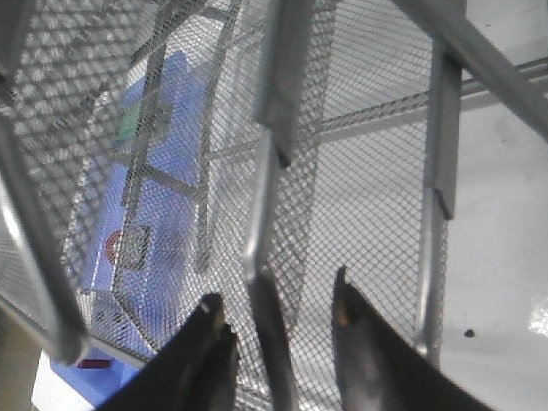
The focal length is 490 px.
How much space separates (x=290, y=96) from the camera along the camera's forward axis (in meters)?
0.112

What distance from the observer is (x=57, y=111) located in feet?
0.311

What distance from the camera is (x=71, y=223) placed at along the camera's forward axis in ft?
0.368

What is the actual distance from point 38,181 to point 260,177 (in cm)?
4.4

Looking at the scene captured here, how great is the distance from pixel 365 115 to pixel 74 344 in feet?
0.685

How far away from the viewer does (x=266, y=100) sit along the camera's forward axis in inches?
4.29

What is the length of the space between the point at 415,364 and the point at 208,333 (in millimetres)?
37

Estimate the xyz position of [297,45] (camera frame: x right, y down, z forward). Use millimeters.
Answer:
(5, -37, 114)

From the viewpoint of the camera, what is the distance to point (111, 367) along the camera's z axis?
1.602 feet

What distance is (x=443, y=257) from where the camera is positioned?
146 millimetres

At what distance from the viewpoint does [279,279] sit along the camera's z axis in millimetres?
110

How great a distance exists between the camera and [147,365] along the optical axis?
0.084 m

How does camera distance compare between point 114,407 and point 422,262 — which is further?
point 422,262

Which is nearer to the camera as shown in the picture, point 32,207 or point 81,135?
point 32,207

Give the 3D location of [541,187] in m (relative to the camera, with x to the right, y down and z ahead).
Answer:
(0.105, -0.007, 0.195)

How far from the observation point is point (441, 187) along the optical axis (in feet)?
0.472

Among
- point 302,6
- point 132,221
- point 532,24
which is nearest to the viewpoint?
point 302,6

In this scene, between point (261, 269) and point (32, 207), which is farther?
point (261, 269)

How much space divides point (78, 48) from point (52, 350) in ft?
0.197

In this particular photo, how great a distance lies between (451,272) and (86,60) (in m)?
0.173

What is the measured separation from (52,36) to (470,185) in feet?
0.599

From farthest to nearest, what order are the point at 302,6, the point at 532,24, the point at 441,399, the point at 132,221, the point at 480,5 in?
the point at 132,221, the point at 480,5, the point at 532,24, the point at 302,6, the point at 441,399

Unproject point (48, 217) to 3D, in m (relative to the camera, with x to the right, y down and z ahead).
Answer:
(-0.041, 0.002, 0.089)
